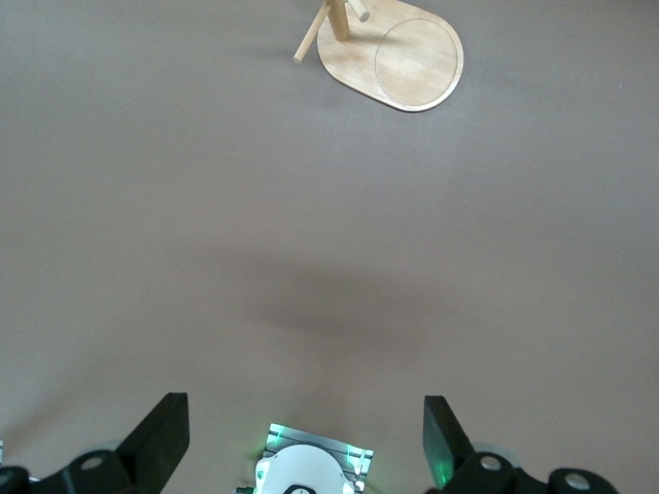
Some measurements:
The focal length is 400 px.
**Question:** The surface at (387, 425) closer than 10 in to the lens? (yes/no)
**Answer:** No.

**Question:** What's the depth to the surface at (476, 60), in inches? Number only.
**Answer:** 22.5

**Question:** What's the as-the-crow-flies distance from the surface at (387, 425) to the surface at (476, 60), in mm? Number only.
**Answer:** 613

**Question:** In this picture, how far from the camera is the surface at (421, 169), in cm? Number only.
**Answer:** 61.1

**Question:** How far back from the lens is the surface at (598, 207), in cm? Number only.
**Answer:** 59.5

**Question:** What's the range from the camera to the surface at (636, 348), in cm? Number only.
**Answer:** 63.3

